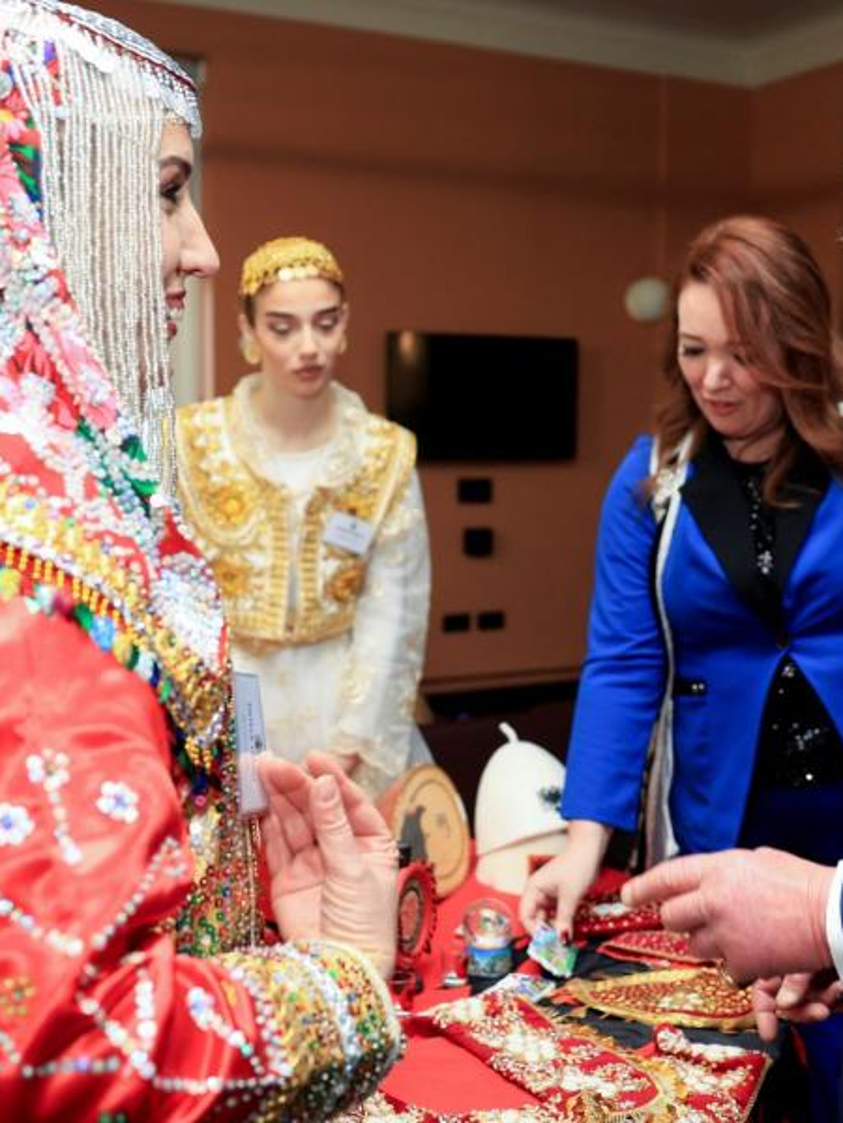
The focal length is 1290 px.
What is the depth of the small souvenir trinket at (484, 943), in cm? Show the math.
Endpoints: (482, 898), (489, 985)
Actual size ≈ 11.8 cm
Size in pixels = √((489 − 482)² + (985 − 898)²) = 87 px
Distance = focal length × actual size / size in pixels = 1290 × 11.8 / 87 = 175.0 cm
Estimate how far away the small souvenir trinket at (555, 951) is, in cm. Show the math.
Endpoints: (530, 939), (574, 968)
Actual size ≈ 7.2 cm
Size in pixels = √((574 − 530)² + (968 − 939)²) = 53 px
Distance = focal length × actual size / size in pixels = 1290 × 7.2 / 53 = 175.2 cm
